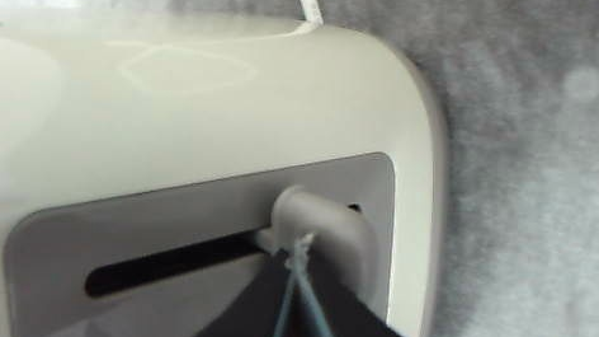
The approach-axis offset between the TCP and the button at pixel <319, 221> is 16 millimeters.
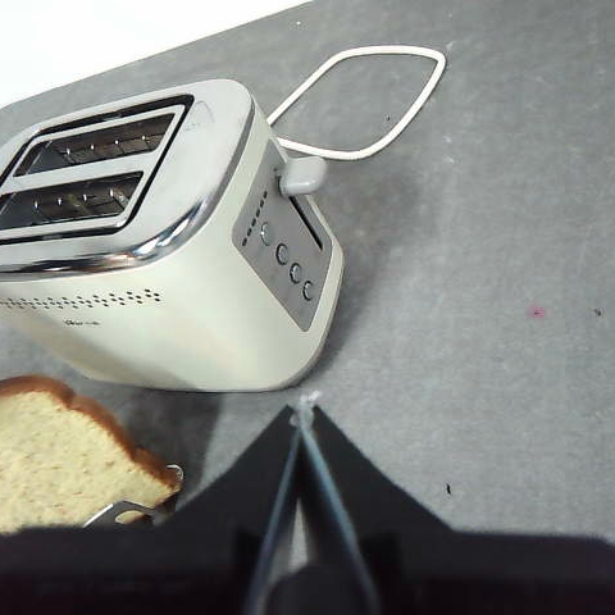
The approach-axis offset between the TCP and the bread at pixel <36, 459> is 181 millimeters.
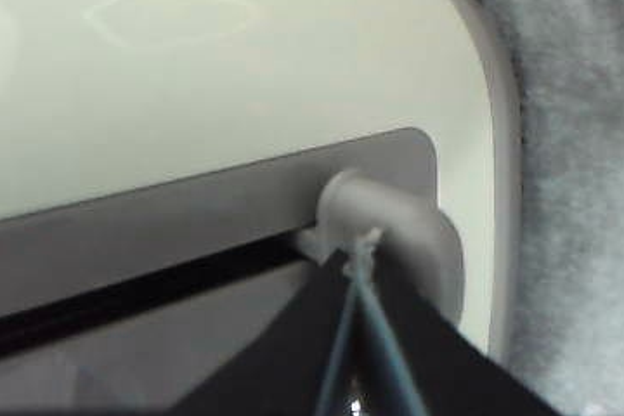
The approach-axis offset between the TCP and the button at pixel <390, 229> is 13 millimeters.
